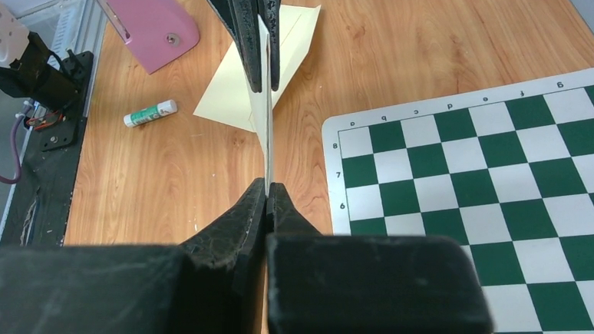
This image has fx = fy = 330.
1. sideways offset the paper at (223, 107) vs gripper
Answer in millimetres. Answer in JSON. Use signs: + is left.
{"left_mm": 80}
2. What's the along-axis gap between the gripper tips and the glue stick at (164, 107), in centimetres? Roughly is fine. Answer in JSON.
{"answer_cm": 28}
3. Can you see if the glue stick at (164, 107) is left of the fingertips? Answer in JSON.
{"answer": true}
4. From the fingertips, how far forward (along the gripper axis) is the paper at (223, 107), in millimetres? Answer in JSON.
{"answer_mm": 270}
